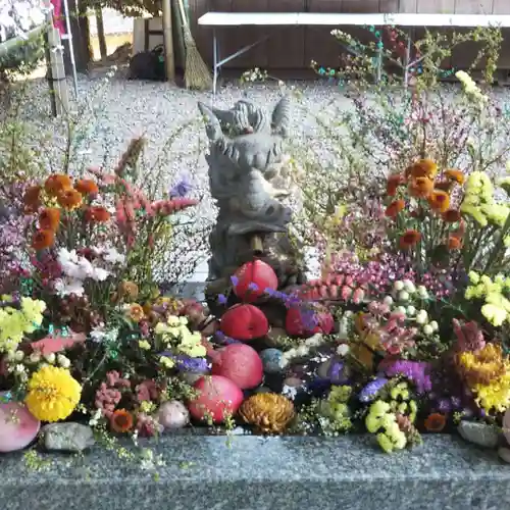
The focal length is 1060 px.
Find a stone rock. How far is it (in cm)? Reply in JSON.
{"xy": [67, 437], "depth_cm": 174.3}
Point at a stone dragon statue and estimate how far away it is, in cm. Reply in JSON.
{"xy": [250, 191], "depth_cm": 200.8}
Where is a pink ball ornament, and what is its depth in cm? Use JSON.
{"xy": [215, 399], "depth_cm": 181.3}
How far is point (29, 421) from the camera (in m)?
1.745
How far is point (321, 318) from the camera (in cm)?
189.4
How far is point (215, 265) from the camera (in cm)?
214.1
